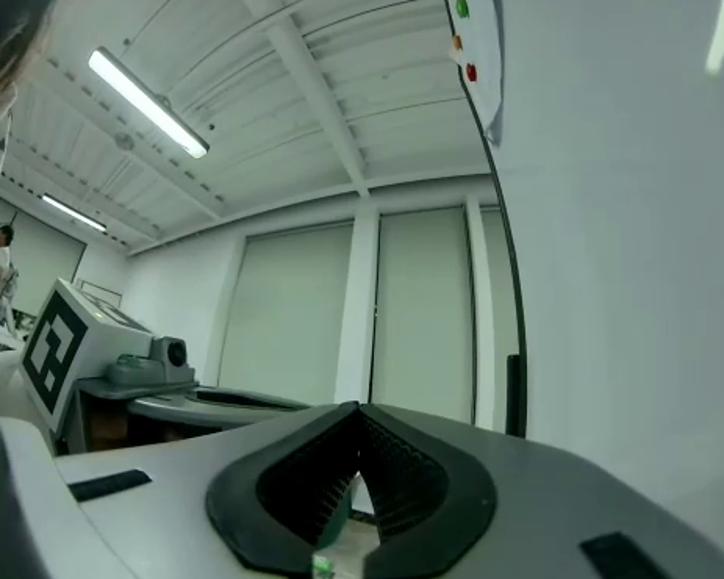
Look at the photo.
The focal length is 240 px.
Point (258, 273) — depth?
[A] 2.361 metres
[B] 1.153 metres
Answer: A
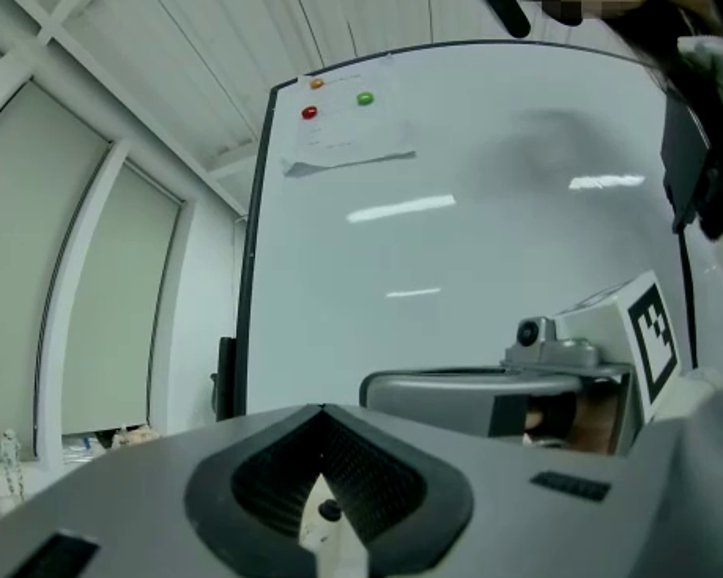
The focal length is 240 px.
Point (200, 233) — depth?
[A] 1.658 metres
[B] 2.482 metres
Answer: A
